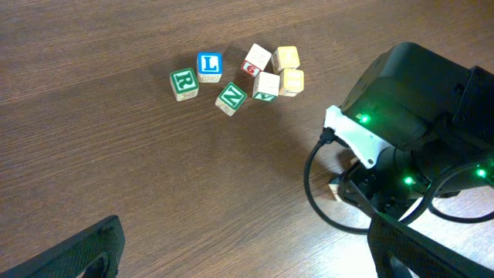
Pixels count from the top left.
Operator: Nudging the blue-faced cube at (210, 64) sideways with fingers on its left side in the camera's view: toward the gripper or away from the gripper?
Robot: Toward the gripper
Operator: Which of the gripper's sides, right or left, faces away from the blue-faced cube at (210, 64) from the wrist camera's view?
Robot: Right
